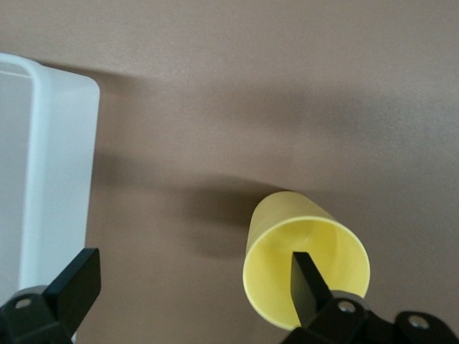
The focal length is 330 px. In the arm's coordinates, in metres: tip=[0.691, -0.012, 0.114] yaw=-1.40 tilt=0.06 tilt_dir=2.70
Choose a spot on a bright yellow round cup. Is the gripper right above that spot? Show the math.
Bright yellow round cup: at (337, 253)
Where the gripper would land: (209, 200)
Offset right in the picture ~ 0.097 m
Offset up in the picture ~ -0.029 m
Picture right, in the arm's axes = (cos(yaw), sin(yaw)) = (cos(-1.40), sin(-1.40)) = (0.170, -0.985)
Picture up, in the arm's axes = (-sin(yaw), cos(yaw)) = (0.985, 0.170)
Move = offset right * picture right + offset up * picture up = 0.097 * (0.170, -0.985) + (-0.029) * (0.985, 0.170) = (-0.012, -0.100) m
Target = tip + move = (0.691, -0.012) + (-0.012, -0.100) = (0.679, -0.112) m
Length of the move = sqrt((-0.012)**2 + (-0.100)**2) = 0.101 m
Lined up (within 0.02 m)? 0.101 >= 0.02, so no
